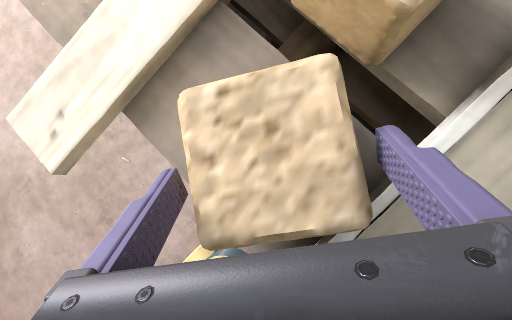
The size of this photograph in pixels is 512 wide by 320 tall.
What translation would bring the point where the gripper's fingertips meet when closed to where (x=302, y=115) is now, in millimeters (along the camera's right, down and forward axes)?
(13, -24, -20)

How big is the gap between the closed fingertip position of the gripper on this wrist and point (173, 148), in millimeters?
114

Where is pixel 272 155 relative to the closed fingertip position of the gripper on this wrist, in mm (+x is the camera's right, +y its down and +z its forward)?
(-2, -5, -17)

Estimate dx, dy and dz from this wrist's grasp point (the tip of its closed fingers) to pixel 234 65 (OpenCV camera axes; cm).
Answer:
(-2.8, -8.1, 7.2)

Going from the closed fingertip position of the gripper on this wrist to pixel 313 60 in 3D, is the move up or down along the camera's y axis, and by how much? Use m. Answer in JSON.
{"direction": "up", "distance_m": 0.052}

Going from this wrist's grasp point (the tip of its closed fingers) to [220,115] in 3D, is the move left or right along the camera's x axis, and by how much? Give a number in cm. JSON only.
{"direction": "left", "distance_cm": 2.8}

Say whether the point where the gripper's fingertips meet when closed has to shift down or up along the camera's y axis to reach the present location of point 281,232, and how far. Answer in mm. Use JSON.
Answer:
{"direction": "down", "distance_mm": 33}

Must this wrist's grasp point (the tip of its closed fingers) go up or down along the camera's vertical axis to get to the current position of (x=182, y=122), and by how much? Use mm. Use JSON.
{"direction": "up", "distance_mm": 23}

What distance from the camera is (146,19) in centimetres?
22.5

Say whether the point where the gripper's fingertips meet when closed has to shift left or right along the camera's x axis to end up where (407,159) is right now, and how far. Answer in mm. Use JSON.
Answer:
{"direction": "right", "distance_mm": 51}

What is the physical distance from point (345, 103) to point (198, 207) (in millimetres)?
92

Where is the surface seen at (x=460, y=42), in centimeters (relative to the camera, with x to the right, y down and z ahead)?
(14.7, -8.5, 19.3)

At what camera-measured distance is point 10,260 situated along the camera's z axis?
4.269 feet

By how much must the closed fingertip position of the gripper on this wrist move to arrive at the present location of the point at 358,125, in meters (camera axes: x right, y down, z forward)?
(0.068, -0.028, 0.051)

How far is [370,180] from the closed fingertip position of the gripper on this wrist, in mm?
90

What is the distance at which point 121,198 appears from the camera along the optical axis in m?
1.205

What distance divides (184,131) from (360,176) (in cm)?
9.3

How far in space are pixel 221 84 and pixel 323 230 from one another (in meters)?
0.090

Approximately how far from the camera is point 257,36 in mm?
222

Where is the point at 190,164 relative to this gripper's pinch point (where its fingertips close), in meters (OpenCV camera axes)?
(-0.045, 0.000, -0.009)
